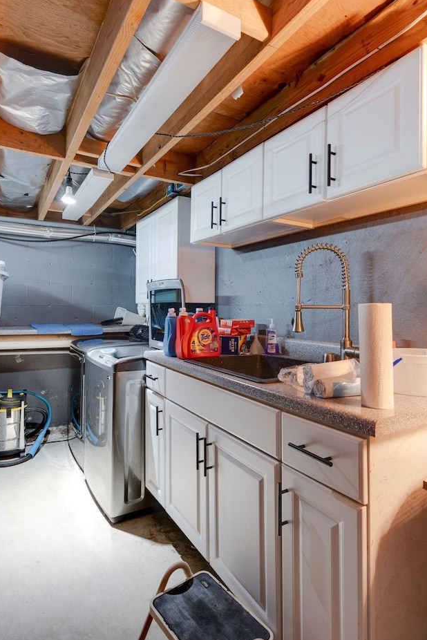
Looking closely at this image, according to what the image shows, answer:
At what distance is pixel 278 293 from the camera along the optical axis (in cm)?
220

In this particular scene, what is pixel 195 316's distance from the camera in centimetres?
197

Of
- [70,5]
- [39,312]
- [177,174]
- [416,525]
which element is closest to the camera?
[416,525]

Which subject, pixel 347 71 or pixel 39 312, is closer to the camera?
pixel 347 71

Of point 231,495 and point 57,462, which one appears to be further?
point 57,462

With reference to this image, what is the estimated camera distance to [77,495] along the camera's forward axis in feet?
8.03

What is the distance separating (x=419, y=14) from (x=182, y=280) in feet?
6.03

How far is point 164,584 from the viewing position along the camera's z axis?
1301 mm

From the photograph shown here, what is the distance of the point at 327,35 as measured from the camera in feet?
4.96

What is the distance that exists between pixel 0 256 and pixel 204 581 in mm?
3407

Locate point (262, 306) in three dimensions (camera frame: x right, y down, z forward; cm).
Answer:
(31, -9, 233)

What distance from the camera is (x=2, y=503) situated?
7.66 feet

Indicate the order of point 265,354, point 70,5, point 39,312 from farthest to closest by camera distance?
point 39,312, point 265,354, point 70,5

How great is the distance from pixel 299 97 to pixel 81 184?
198 centimetres

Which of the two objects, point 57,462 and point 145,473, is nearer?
point 145,473

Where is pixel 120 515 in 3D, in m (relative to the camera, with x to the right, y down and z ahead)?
(-0.54, 1.15, 2.15)

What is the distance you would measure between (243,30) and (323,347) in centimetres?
132

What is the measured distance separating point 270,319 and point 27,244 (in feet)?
9.00

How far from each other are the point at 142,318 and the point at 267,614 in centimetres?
294

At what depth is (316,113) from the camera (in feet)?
4.93

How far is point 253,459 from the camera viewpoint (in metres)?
1.27

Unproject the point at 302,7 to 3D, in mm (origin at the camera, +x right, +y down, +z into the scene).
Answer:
(282, -993, 1161)

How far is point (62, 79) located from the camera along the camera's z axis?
5.41 ft
